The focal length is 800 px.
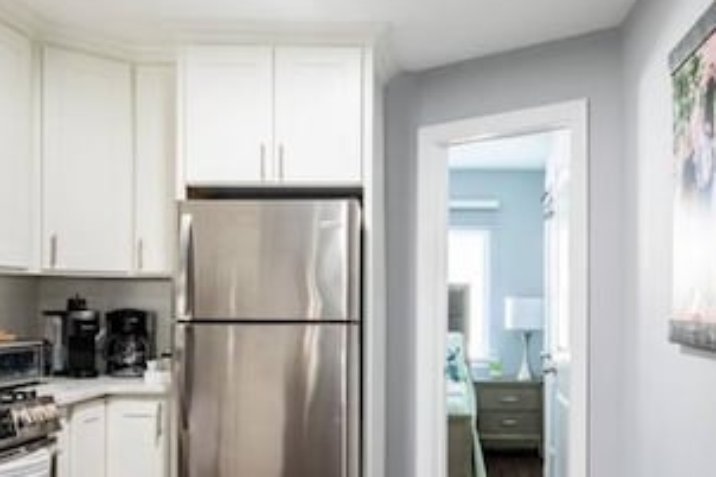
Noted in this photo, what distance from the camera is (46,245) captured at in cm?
366

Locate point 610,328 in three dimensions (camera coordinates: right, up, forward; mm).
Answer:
(1087, -386, 3309)

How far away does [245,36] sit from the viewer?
3.56m

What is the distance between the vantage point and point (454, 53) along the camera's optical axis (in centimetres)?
378

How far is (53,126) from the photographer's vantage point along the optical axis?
12.2ft

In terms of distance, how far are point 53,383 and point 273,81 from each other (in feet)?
5.23

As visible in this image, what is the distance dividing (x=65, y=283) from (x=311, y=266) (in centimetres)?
148

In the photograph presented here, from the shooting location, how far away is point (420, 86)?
4.08m

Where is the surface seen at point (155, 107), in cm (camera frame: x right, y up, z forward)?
(-91, 59, 385)

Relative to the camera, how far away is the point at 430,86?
4043 mm

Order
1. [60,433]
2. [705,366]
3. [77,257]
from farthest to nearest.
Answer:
[77,257]
[60,433]
[705,366]

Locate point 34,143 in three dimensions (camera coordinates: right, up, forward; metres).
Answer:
(-1.38, 0.40, 3.67)

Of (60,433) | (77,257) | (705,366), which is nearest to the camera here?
(705,366)

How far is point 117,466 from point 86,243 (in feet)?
3.29

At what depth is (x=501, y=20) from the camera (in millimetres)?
3340

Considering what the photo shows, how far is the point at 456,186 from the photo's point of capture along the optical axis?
23.4 feet

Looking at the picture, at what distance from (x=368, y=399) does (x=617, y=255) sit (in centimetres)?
123

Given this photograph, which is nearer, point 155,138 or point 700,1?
point 700,1

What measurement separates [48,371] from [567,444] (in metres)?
2.48

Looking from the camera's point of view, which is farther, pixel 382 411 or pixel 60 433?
pixel 382 411

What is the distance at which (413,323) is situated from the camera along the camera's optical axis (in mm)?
3932

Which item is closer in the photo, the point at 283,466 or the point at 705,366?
the point at 705,366

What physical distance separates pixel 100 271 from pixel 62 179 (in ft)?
1.42
